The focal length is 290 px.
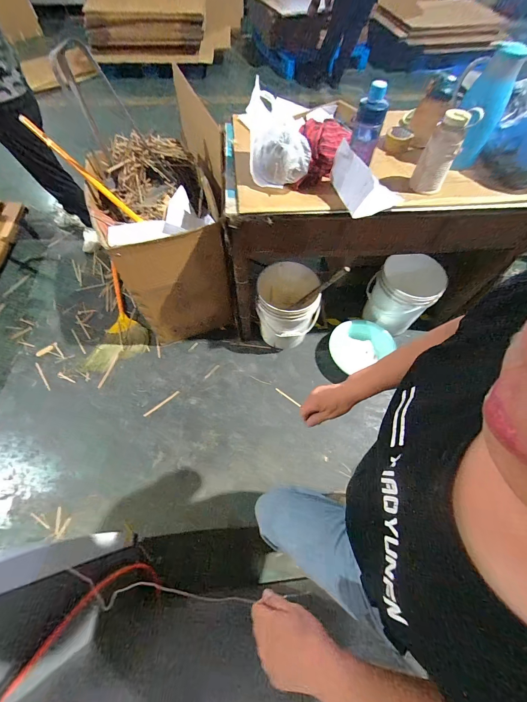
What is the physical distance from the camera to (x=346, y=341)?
5.502 feet

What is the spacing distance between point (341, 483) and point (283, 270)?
3.797 ft

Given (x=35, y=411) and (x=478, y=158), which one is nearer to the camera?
(x=478, y=158)

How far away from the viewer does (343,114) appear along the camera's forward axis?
144.1 centimetres

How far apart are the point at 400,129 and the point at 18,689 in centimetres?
214.0

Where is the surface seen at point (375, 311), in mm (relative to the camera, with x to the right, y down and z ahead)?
(648, -232, 1660)

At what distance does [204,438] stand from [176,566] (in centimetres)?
50.0

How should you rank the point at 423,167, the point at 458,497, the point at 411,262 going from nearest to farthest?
the point at 458,497, the point at 423,167, the point at 411,262

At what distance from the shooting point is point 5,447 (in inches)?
53.68

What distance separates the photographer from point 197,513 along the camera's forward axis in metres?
1.23

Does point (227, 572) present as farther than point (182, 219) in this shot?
No

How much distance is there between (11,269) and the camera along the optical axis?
5.850 feet

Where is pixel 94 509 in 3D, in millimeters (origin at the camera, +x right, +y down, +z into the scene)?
(-754, 705, 1276)

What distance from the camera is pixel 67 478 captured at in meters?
1.31

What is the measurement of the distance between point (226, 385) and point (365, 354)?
2.669 feet

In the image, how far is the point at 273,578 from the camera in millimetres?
1112

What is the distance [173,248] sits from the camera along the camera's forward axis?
1.11 metres

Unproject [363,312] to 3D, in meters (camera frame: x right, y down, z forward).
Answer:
(0.603, -0.230, 1.724)

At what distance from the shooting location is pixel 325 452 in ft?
4.54

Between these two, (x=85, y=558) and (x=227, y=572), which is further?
(x=227, y=572)

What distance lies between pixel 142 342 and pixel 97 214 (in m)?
0.69

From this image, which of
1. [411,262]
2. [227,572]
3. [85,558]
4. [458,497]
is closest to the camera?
[458,497]

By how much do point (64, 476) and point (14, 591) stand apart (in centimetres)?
92.6
